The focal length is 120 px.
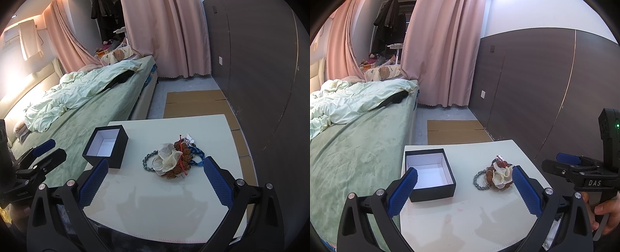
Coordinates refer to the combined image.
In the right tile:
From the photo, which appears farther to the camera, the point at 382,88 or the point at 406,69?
the point at 406,69

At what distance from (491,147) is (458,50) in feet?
4.790

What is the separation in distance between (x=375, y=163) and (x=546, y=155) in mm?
898

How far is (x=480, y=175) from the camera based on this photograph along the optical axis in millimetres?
331

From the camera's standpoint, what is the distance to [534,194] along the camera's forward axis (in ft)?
0.217

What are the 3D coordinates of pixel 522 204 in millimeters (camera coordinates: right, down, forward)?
(156, 194, 253)

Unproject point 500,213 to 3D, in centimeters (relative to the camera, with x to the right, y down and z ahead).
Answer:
(8.7, 19.6, 22.9)

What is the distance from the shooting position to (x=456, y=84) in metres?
1.618

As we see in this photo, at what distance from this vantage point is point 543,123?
2.207ft

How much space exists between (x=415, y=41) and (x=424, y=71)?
47.0 centimetres

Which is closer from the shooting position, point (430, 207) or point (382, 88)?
point (430, 207)

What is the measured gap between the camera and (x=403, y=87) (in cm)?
72.0

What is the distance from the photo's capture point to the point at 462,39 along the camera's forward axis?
1.239 m

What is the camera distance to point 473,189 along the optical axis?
28.6 centimetres

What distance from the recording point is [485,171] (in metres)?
0.340

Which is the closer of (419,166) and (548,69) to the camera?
(419,166)

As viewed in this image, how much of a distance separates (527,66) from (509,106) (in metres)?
0.410
